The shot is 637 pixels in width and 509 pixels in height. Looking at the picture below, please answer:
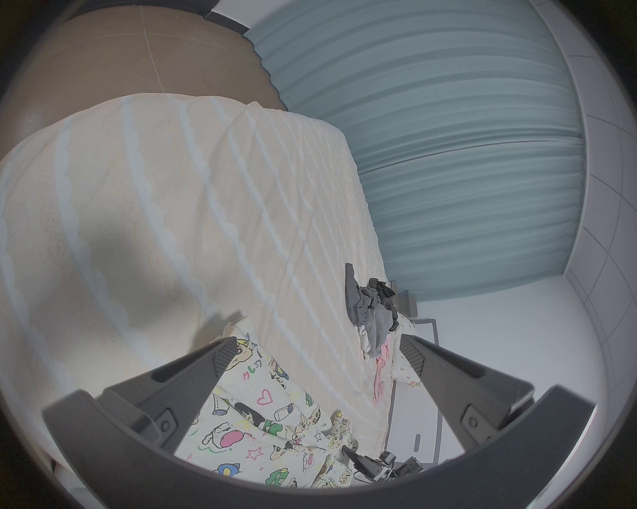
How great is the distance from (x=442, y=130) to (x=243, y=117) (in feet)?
4.687

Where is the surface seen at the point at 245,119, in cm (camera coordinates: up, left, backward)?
(24.9, 13.2, -25.0)

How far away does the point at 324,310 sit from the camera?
1.304 ft

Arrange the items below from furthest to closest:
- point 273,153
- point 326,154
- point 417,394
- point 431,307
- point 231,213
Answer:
1. point 431,307
2. point 417,394
3. point 326,154
4. point 273,153
5. point 231,213

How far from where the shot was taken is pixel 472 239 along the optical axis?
1.296m

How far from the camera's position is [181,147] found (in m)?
0.149

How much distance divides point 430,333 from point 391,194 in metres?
1.485

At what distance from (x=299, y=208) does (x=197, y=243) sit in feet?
0.785

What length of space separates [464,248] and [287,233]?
72.50 inches

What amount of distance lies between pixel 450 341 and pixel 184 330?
2101 mm

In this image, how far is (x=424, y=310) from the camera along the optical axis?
1.819 meters

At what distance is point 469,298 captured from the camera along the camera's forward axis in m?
1.629

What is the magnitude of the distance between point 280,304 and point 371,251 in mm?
847

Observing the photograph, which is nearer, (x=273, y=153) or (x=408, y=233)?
(x=273, y=153)

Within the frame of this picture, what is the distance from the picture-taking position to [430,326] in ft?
5.259

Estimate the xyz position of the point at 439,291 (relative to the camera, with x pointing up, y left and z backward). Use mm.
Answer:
(-439, -1462, -1785)

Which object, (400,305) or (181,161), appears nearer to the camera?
(181,161)

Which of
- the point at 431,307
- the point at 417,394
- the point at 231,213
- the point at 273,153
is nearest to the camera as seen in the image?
the point at 231,213

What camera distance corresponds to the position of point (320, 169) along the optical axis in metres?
0.519

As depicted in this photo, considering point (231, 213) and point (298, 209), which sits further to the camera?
point (298, 209)

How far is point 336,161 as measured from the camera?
0.696 meters

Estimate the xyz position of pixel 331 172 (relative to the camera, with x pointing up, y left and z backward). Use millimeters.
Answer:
(308, -52, -608)

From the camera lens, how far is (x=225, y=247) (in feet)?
0.652
